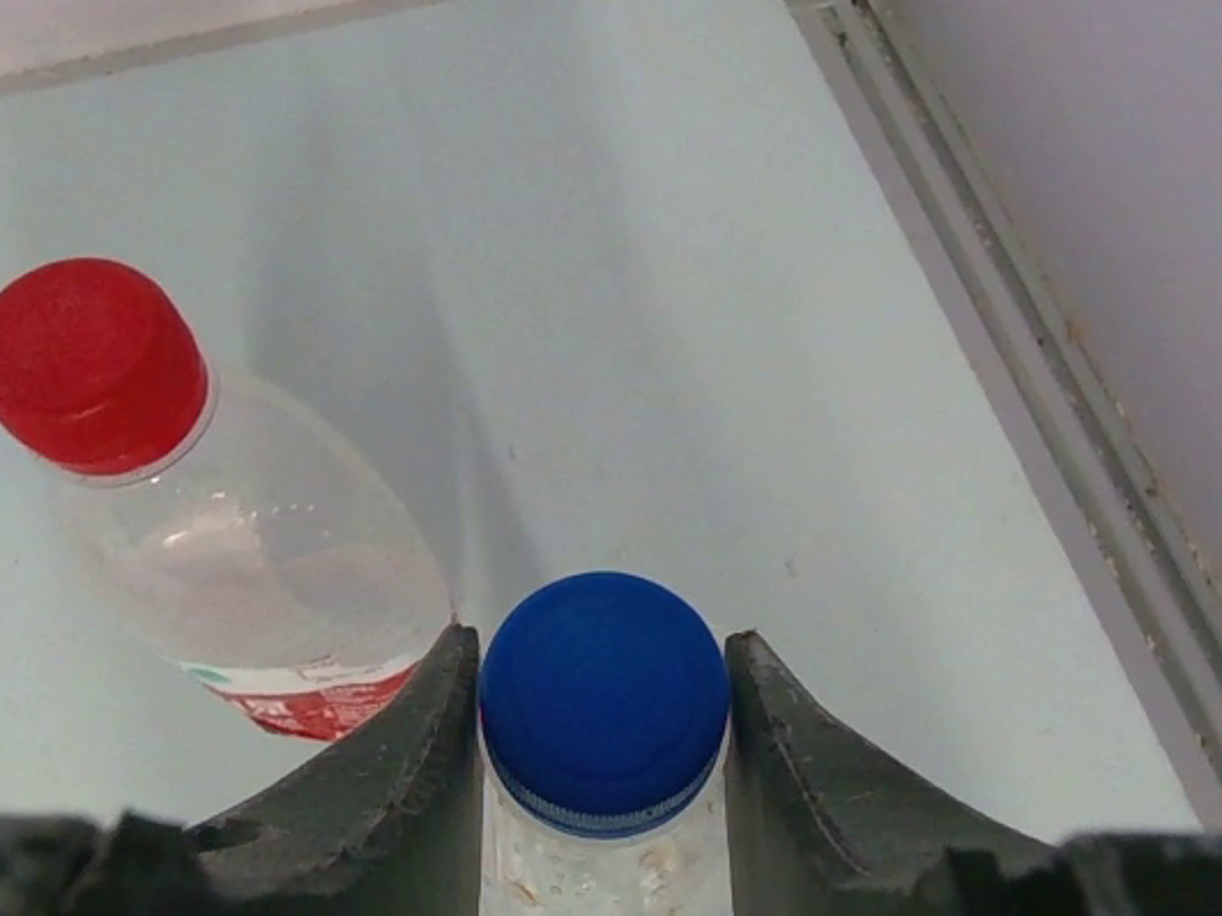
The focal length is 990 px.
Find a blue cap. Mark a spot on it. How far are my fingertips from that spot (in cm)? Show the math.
Where the fingertips would meet: pixel (611, 657), depth ≈ 14.9 cm
Blue cap: pixel (604, 680), depth ≈ 11.7 cm
Forward = object depth - fingertip depth = 11.7 - 14.9 = -3.2 cm
Right of the fingertips ≈ -0.1 cm
Down from the fingertips ≈ -0.1 cm
Total distance = √(forward² + right² + down²) = √((-3.2)² + (-0.1)² + (-0.1)²) = 3.2 cm
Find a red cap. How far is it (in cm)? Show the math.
Location: (88, 373)
Opposite edges: (18, 439), (164, 293)
Span in the image = √((164 - 18)² + (439 - 293)²) = 206 px
True span ≈ 3.1 cm
Distance = focal length × true span / span in the image = 990 × 3.1 / 206 = 14.9 cm
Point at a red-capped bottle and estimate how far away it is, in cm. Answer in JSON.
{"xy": [245, 537], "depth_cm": 20.5}
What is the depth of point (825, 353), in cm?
41.3
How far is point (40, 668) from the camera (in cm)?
35.7
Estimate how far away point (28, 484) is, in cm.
38.3
